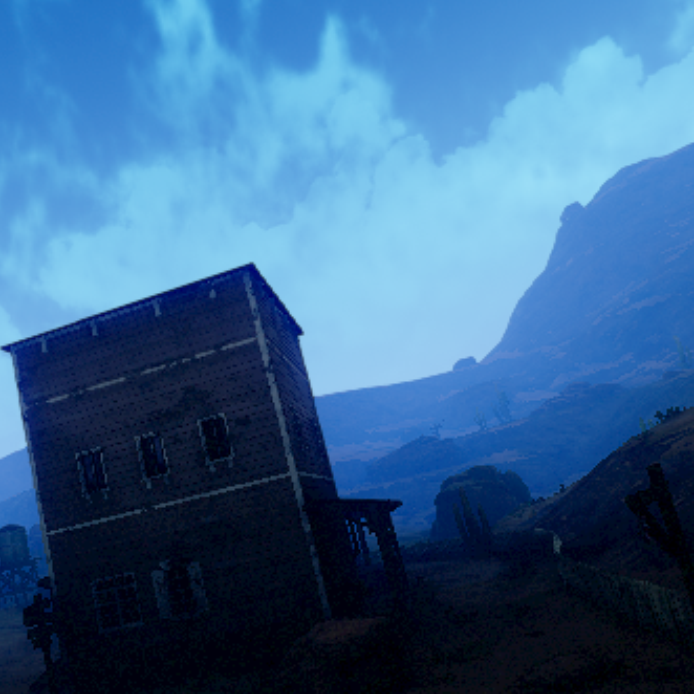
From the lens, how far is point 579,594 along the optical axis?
18059 mm

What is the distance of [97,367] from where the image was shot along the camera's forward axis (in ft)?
64.3

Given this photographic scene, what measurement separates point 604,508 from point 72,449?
70.7 ft

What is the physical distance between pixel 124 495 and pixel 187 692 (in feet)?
20.2

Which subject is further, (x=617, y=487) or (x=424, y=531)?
(x=424, y=531)

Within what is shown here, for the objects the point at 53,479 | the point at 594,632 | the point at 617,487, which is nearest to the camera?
the point at 594,632

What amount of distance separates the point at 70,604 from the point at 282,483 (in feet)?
24.2

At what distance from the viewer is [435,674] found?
44.6 ft

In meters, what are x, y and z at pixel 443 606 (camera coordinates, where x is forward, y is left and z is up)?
(21.69, -2.95, -8.43)

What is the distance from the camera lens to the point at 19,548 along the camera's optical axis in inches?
1980

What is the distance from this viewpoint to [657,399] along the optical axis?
8339 centimetres

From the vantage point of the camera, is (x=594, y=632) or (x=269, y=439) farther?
(x=269, y=439)

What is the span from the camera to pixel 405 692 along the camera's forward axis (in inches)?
497

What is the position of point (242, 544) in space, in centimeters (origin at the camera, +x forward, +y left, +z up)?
(1800, 297, -553)

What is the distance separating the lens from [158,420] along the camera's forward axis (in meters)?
19.0

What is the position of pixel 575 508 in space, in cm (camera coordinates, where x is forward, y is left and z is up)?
(3103, -962, -725)

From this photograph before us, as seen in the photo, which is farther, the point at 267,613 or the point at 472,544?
the point at 472,544

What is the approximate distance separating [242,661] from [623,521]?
1688 cm

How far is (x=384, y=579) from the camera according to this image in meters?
29.8

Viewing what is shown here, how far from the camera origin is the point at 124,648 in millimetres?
17654

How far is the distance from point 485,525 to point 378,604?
49.3ft

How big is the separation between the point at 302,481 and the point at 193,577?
414 centimetres

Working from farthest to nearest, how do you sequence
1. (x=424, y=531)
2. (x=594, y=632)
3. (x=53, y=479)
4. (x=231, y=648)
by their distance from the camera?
1. (x=424, y=531)
2. (x=53, y=479)
3. (x=231, y=648)
4. (x=594, y=632)
